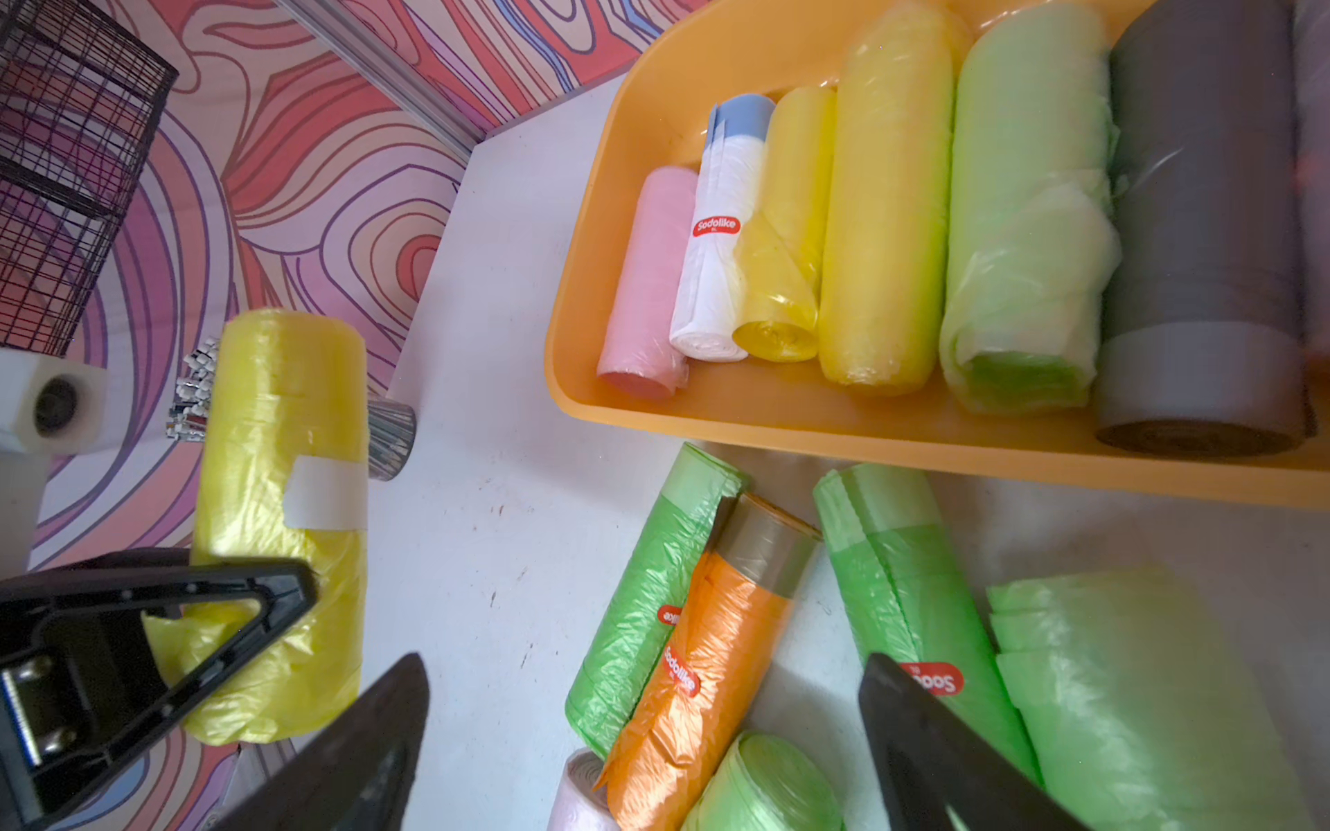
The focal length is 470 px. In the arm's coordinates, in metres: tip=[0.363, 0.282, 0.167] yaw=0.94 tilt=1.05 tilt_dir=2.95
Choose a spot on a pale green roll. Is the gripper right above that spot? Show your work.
Pale green roll: pixel (1036, 252)
Where the gripper would land: (849, 666)
Gap right in the picture ≈ 0.098 m
Gap up in the picture ≈ 0.119 m
Picture right, in the arm's axes = (cos(yaw), sin(yaw)) = (cos(0.94), sin(0.94)) = (0.590, 0.808)
Picture up, in the arm's axes = (-sin(yaw), cos(yaw)) = (-0.808, 0.590)
Move = gap right * picture right + gap up * picture up = 0.098 * (0.590, 0.808) + 0.119 * (-0.808, 0.590) = (-0.038, 0.149) m
New position = tip + move = (0.363, 0.282) + (-0.038, 0.149) = (0.325, 0.431) m
Length of the move = sqrt((-0.038)^2 + 0.149^2) = 0.154 m
Lined up (within 0.02 m)? 0.154 >= 0.02, so no
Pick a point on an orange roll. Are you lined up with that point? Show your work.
Orange roll: pixel (667, 754)
Where the gripper would land: (849, 666)
Gap right in the picture ≈ -0.074 m
Gap up in the picture ≈ -0.034 m
Picture right, in the arm's axes = (cos(yaw), sin(yaw)) = (cos(0.94), sin(0.94)) = (0.590, 0.808)
Picture up, in the arm's axes = (-sin(yaw), cos(yaw)) = (-0.808, 0.590)
Move = gap right * picture right + gap up * picture up = -0.074 * (0.590, 0.808) + (-0.034) * (-0.808, 0.590) = (-0.016, -0.080) m
New position = tip + move = (0.363, 0.282) + (-0.016, -0.080) = (0.347, 0.202) m
Length of the move = sqrt((-0.016)^2 + (-0.080)^2) = 0.082 m
Lined up (within 0.02 m)? 0.082 >= 0.02, so no
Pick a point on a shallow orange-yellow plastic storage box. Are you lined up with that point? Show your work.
Shallow orange-yellow plastic storage box: pixel (769, 47)
Where the gripper would land: (849, 666)
Gap right in the picture ≈ 0.023 m (as if seen from straight overhead; perspective puts the point's pixel left of the landing spot)
Gap up in the picture ≈ 0.318 m
Picture right, in the arm's axes = (cos(yaw), sin(yaw)) = (cos(0.94), sin(0.94)) = (0.590, 0.808)
Picture up, in the arm's axes = (-sin(yaw), cos(yaw)) = (-0.808, 0.590)
Move = gap right * picture right + gap up * picture up = 0.023 * (0.590, 0.808) + 0.318 * (-0.808, 0.590) = (-0.243, 0.206) m
New position = tip + move = (0.363, 0.282) + (-0.243, 0.206) = (0.120, 0.488) m
Length of the move = sqrt((-0.243)^2 + 0.206^2) = 0.319 m
Lined up (within 0.02 m)? 0.319 >= 0.02, so no
